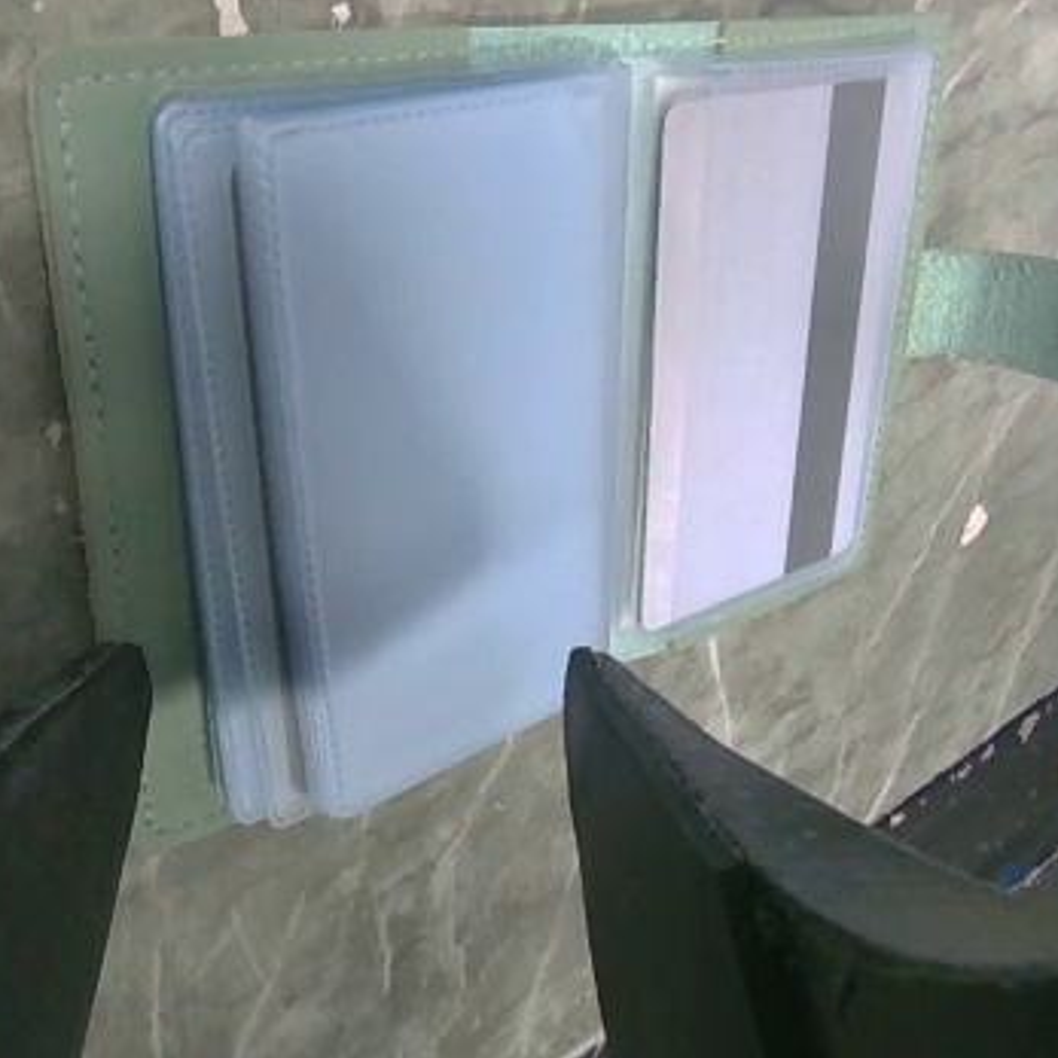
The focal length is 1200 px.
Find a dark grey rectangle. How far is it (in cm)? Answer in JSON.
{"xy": [861, 99], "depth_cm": 18.8}
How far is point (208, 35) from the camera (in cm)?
13.5
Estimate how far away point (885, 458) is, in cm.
24.5
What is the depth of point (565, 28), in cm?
16.4
